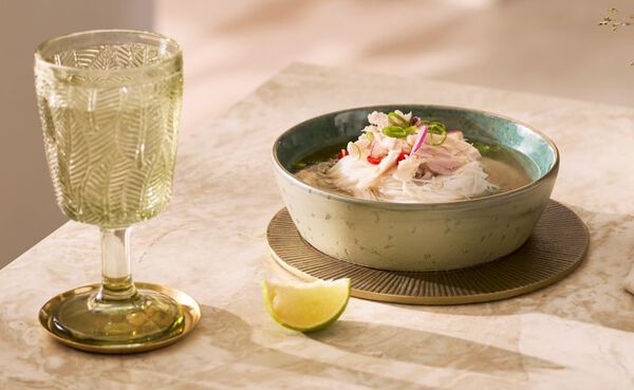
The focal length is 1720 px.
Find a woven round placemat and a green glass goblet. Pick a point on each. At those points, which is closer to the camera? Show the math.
Woven round placemat: at (453, 283), depth ≈ 101.0 cm
Green glass goblet: at (111, 168), depth ≈ 91.0 cm
Comparison: 91.0 < 101.0
Answer: green glass goblet
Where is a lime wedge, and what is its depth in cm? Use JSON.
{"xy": [306, 302], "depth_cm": 96.6}
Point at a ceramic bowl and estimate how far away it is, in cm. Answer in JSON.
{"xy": [414, 219], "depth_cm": 99.3}
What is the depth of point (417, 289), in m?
1.004
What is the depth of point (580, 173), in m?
1.213
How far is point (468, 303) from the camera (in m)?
0.996
